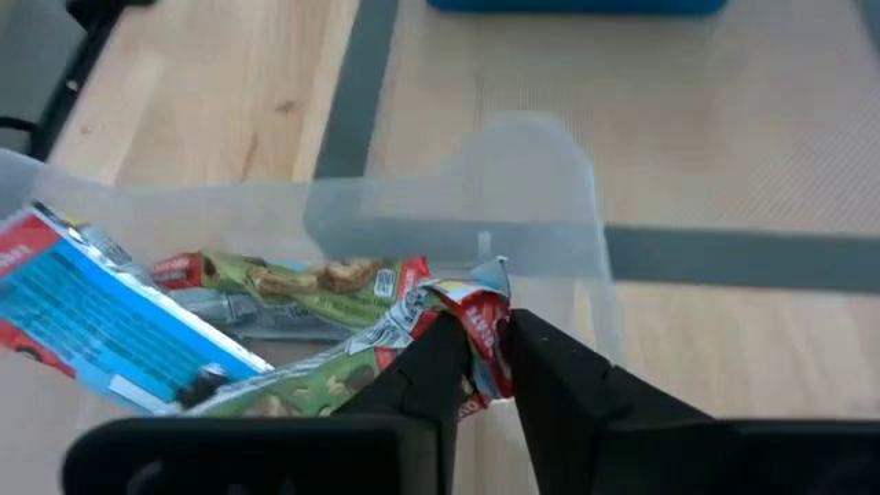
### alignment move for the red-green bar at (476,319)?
Go 0.003 meters to the left and 0.006 meters up.

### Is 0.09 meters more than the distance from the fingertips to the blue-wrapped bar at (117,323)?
No

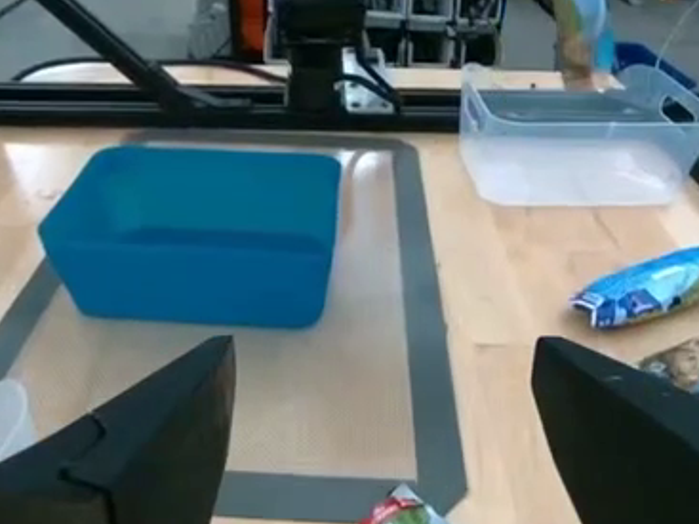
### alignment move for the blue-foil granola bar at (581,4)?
Go 0.150 meters to the right and 0.067 meters up.

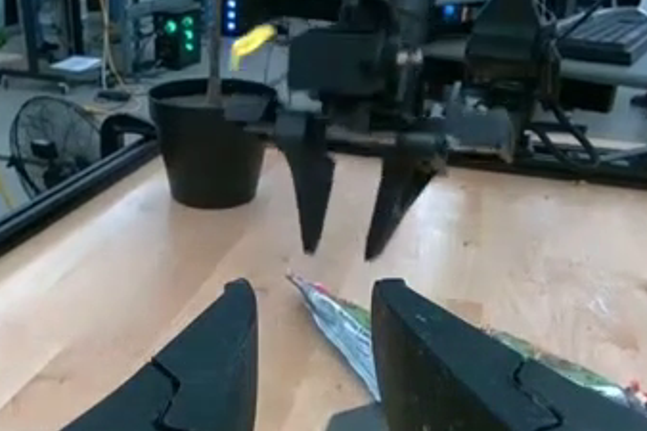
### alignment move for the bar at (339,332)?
Go 0.040 meters to the right and 0.146 meters down.

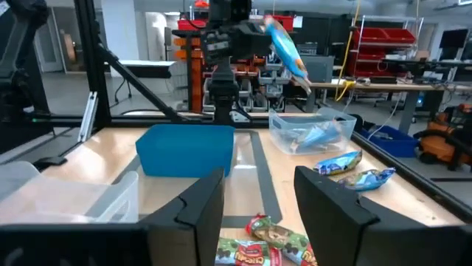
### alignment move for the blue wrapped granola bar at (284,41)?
Go 0.064 meters to the right and 0.061 meters up.

